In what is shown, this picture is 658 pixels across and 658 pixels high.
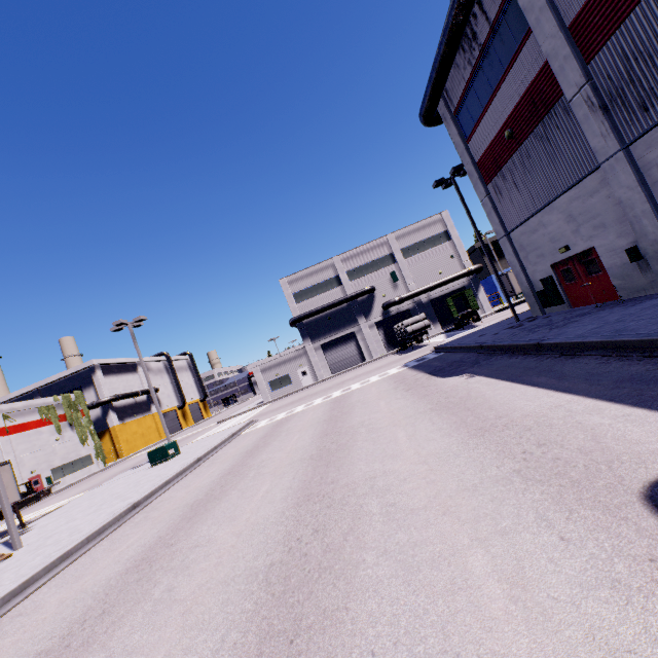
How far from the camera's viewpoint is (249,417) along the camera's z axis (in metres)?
32.4

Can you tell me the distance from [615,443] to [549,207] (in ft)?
46.1

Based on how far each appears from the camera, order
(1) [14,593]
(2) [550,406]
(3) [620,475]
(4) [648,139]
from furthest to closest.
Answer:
(4) [648,139] > (1) [14,593] > (2) [550,406] > (3) [620,475]

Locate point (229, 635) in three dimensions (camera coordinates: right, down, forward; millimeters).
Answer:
(-1109, 3431, 3678)

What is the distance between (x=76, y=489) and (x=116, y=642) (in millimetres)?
34304

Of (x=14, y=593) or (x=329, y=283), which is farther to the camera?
(x=329, y=283)

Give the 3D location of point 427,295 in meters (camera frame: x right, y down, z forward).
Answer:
(13.28, -4.52, 44.50)

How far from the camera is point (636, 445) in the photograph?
4.12 m

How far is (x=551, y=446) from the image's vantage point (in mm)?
4895

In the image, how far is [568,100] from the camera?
1173cm

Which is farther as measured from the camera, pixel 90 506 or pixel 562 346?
pixel 90 506

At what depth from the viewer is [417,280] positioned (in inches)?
1761

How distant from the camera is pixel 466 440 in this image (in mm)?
6348

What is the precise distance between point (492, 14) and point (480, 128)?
14.9 ft

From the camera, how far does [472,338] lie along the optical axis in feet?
67.0

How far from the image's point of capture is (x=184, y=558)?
20.2 feet

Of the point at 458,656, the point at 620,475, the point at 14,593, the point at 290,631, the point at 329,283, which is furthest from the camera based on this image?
the point at 329,283

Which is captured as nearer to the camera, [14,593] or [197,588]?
[197,588]

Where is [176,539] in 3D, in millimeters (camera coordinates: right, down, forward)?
(-3406, 4691, 7340)

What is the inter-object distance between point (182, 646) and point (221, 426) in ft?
115

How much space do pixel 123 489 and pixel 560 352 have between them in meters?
19.5

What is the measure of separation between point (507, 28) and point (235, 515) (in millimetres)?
19843

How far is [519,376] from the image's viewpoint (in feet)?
30.0
